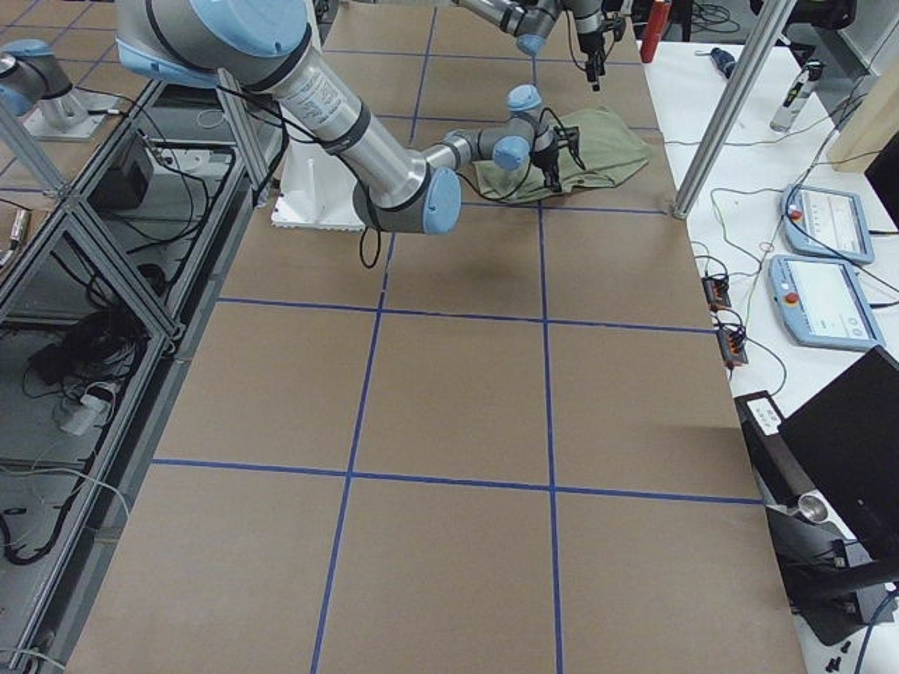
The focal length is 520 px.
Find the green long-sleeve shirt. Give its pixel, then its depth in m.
(610, 150), 1.601 m
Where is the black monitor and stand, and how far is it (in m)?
(828, 472), 0.934 m
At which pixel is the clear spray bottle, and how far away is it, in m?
(795, 98), 1.764 m
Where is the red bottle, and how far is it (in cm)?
(656, 21), 199.8 cm
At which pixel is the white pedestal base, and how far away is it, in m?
(322, 195), 1.405 m
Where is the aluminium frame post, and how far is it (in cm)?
(770, 21), 101.4 cm
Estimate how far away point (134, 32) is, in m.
0.630
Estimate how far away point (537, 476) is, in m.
1.019
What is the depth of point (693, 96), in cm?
197.7
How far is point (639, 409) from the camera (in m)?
1.107
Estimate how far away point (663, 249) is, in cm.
137.0
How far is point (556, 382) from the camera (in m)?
1.144
